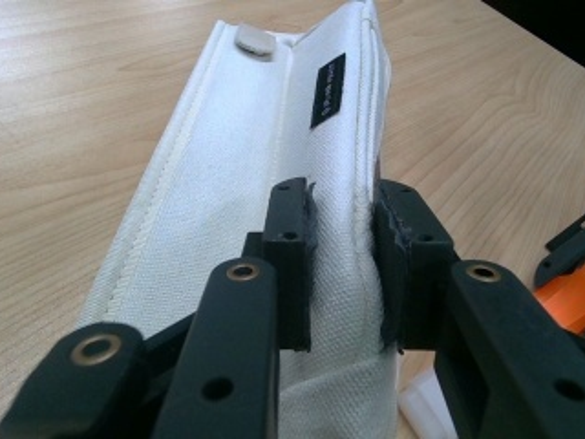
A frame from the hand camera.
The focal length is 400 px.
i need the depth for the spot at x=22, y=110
around 20.3cm

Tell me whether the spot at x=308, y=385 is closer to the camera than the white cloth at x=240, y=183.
yes

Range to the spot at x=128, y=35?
around 26.1cm

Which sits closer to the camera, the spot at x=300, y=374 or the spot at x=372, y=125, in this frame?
the spot at x=300, y=374

